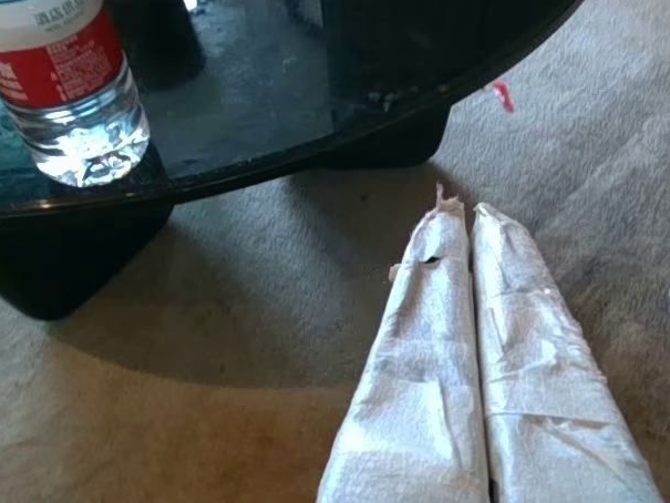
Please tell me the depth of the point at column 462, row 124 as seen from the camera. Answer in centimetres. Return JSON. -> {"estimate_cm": 107.3}
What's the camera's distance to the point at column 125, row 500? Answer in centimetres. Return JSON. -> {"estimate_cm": 75.6}
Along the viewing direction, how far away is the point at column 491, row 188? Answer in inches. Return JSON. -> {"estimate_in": 39.0}
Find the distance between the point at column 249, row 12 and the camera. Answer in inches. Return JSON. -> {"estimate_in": 20.5}
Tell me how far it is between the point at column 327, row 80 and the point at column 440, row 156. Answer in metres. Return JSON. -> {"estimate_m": 0.593}
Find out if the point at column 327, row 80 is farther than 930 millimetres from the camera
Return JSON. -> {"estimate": false}
